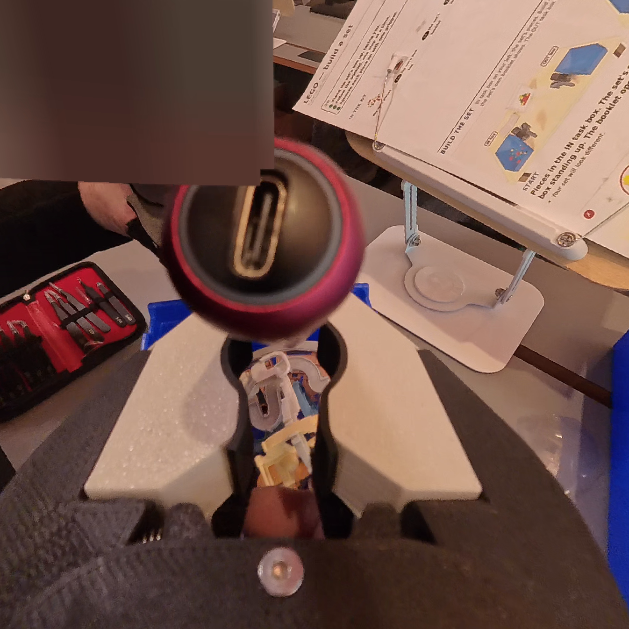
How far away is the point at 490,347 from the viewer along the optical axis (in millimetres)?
449

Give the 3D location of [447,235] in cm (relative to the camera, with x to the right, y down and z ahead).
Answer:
(19.3, -11.7, 57.2)

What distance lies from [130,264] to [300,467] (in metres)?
0.42

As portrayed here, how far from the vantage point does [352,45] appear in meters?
0.43

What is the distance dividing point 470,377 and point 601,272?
16.5cm

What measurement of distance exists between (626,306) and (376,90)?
40.5 centimetres

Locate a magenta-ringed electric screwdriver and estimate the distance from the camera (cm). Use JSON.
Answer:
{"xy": [264, 237], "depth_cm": 5.0}

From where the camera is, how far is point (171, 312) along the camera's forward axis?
0.35 metres

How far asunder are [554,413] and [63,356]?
0.54 meters

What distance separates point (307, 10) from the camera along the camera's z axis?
7.675ft

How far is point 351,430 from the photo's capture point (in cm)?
7.5

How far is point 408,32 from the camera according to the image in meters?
0.39

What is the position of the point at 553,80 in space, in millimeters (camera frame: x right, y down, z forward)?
(192, -191, 322)

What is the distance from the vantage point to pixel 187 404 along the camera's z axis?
0.252 ft

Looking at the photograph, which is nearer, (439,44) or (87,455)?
(87,455)

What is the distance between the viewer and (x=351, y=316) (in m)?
0.11

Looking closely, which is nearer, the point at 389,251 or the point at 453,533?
the point at 453,533

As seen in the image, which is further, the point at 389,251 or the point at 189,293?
the point at 389,251
